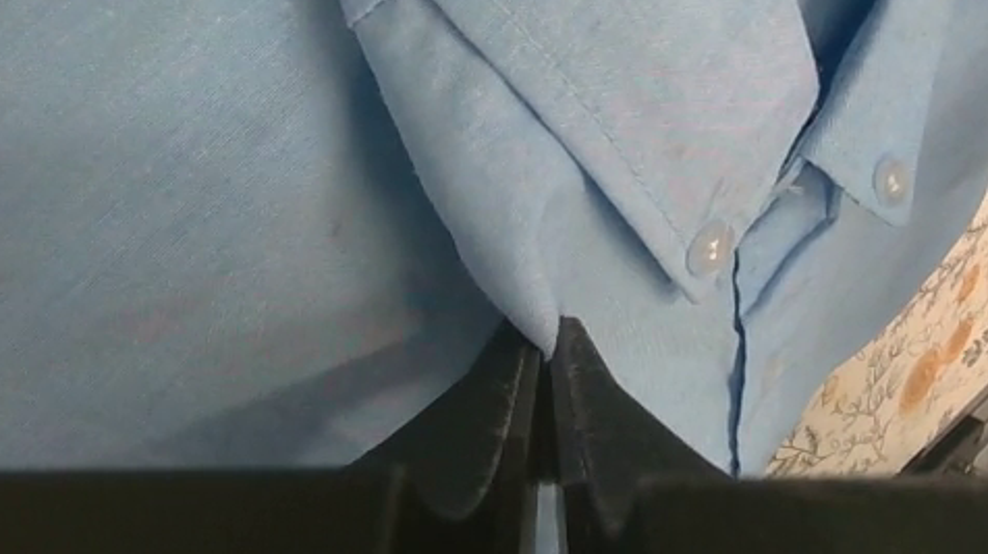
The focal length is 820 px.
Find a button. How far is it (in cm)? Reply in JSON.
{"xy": [708, 252], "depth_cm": 15.1}
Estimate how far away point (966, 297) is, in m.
0.422
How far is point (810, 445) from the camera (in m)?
0.350
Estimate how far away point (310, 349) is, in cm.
12.7
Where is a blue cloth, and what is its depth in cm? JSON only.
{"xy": [233, 196], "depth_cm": 11.0}
